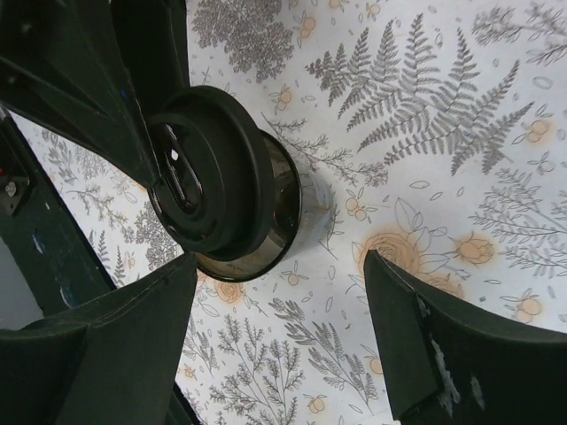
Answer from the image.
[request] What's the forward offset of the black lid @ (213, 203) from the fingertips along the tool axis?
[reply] 0.9 in
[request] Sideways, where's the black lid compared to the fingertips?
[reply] left by 1.2 in
